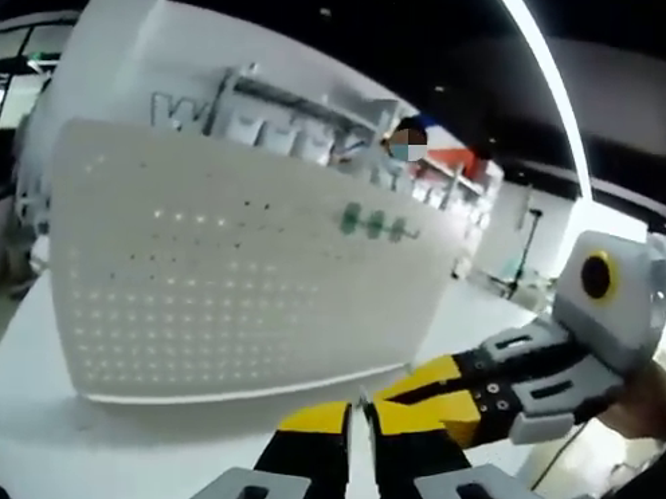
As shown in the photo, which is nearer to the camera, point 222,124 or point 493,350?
point 493,350

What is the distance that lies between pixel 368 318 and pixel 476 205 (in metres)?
4.440

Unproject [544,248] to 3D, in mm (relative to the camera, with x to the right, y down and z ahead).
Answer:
(3924, -77, 4269)

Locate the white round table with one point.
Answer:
[70, 463]

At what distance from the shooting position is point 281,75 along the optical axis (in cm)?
248.4

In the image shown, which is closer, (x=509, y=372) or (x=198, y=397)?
(x=509, y=372)

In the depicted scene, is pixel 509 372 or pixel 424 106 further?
pixel 424 106

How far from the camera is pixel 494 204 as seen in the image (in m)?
4.930

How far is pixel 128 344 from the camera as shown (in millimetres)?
285

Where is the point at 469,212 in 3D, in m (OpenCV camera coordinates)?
(2.153, -0.615, 4.157)

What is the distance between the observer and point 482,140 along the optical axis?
3.752m

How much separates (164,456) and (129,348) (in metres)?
0.148

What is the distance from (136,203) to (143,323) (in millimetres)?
149

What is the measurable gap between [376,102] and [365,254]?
3003 millimetres

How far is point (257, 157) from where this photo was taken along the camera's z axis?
1.022 feet

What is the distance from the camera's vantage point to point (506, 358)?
0.416ft

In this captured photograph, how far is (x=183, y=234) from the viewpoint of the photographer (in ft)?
0.963

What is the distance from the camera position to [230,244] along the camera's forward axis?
329 mm

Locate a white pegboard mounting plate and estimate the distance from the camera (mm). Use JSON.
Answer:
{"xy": [231, 275], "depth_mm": 342}
